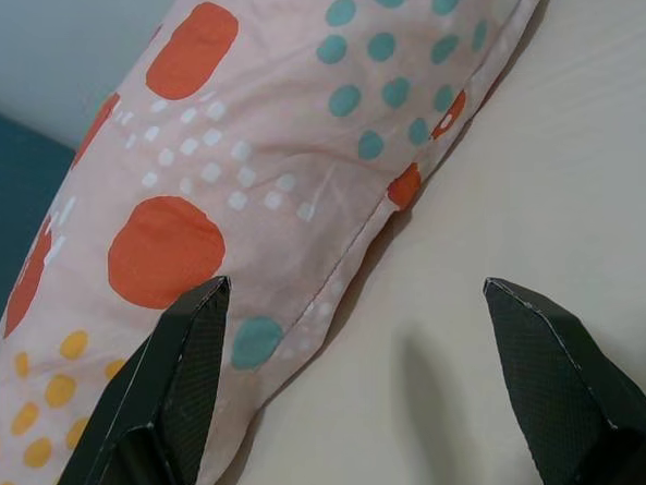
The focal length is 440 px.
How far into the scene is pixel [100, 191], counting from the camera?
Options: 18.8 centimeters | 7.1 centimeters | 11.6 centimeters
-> 18.8 centimeters
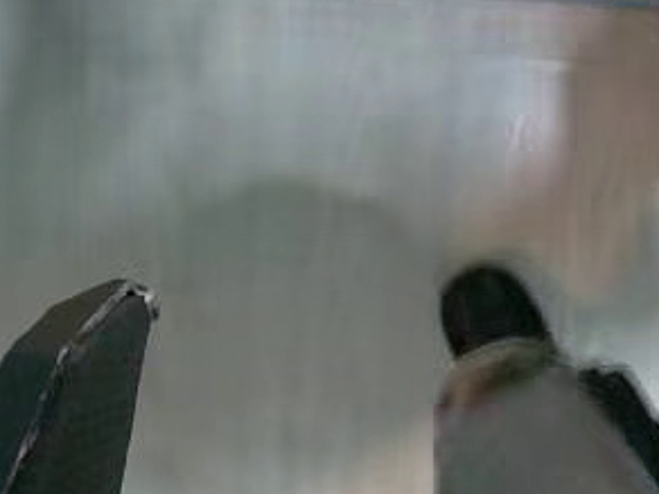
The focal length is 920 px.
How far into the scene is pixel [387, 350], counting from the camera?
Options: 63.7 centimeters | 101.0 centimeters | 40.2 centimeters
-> 63.7 centimeters
